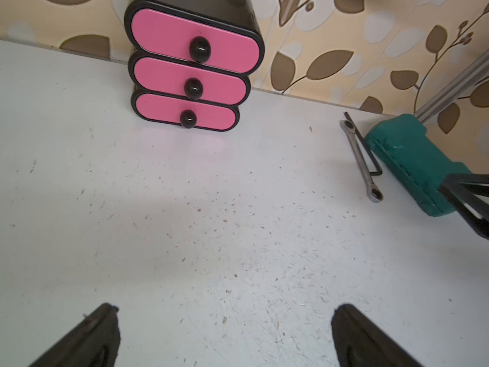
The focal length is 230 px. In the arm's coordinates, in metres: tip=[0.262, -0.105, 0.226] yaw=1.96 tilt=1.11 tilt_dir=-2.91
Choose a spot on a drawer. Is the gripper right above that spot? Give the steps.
Drawer: pixel (160, 75)
Where the gripper would land: (173, 342)
Offset right in the picture ≈ -0.075 m
Offset up in the picture ≈ 0.320 m
Picture right, in the arm's axes = (cos(yaw), sin(yaw)) = (cos(1.96), sin(1.96)) = (-0.379, 0.925)
Picture up, in the arm's axes = (-sin(yaw), cos(yaw)) = (-0.925, -0.379)
Move = offset right · picture right + offset up · picture up = -0.075 · (-0.379, 0.925) + 0.320 · (-0.925, -0.379) = (-0.268, -0.191) m
Target = tip + move = (0.262, -0.105) + (-0.268, -0.191) = (-0.006, -0.296) m
Distance to move = √((-0.268)² + (-0.191)²) = 0.329 m
Lined up (within 0.02 m)? 0.329 ≥ 0.02, so no
